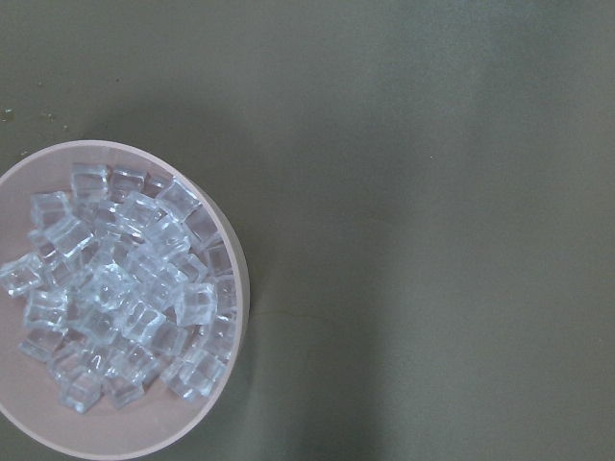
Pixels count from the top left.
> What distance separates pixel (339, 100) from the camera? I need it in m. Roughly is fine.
0.34
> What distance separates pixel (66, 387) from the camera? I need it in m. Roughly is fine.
0.32
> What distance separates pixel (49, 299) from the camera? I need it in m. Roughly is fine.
0.32
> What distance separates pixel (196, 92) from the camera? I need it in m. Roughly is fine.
0.36
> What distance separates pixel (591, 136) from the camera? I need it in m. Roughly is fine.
0.31
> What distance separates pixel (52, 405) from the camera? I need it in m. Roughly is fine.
0.31
